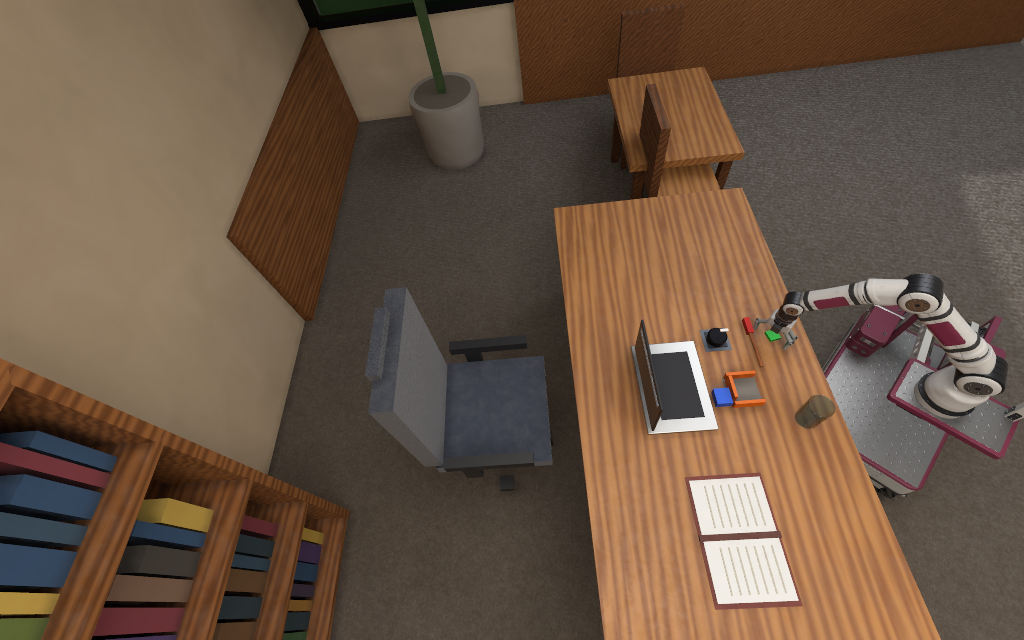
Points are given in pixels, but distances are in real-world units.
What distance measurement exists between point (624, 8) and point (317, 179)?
2.68m

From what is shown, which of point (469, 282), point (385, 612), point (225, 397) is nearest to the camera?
point (385, 612)

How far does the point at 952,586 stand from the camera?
1984 mm

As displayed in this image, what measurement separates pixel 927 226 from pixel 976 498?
68.86 inches

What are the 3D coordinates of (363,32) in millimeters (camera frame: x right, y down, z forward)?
(-1189, -2301, 3673)

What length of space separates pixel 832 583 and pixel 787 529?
6.98 inches

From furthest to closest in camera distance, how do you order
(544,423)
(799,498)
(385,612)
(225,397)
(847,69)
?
(847,69) → (225,397) → (385,612) → (544,423) → (799,498)

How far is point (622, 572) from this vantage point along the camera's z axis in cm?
150.4

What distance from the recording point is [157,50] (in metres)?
2.09

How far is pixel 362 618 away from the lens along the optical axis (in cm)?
217.2

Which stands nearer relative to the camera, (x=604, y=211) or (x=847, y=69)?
(x=604, y=211)

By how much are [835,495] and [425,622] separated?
1.80 metres

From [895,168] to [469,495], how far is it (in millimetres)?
3678

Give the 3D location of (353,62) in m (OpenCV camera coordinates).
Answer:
(-1.336, -2.171, 3.869)

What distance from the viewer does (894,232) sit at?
298.7 cm

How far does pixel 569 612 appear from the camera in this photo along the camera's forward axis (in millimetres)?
2092

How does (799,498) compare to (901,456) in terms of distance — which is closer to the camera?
(799,498)

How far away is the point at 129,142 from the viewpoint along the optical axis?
6.245ft

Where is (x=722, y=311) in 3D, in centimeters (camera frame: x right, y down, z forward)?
(90.6, -3.7, 197.4)

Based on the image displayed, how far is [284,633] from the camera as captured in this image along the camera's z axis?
1.96m

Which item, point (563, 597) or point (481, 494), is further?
point (481, 494)

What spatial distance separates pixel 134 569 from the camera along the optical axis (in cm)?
132.5

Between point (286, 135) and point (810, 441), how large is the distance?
131.39 inches
